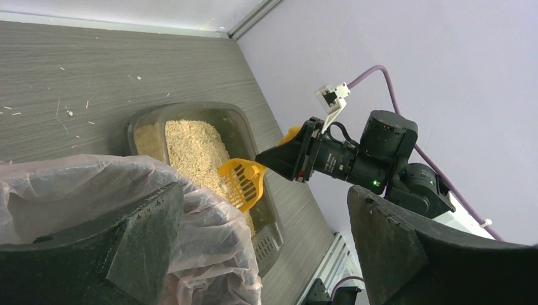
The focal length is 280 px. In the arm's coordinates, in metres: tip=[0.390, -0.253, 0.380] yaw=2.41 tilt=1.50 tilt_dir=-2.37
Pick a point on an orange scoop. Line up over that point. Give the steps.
Orange scoop: pixel (244, 183)
Where the gripper would land: (71, 275)
Offset right in the picture ≈ 0.194 m
Offset up in the picture ≈ 0.170 m
Picture right, in the arm's axes = (cos(yaw), sin(yaw)) = (cos(2.41), sin(2.41)) = (-0.744, 0.668)
Picture up, in the arm's axes = (-sin(yaw), cos(yaw)) = (-0.668, -0.744)
Move = offset right × picture right + offset up × picture up = 0.194 × (-0.744, 0.668) + 0.170 × (-0.668, -0.744) = (-0.258, 0.003) m
Target = tip + move = (0.390, -0.253) + (-0.258, 0.003) = (0.132, -0.250) m
Distance to move = √((-0.258)² + 0.003²) = 0.258 m
Lined up to begin with (within 0.02 m)? 0.258 ≥ 0.02, so no
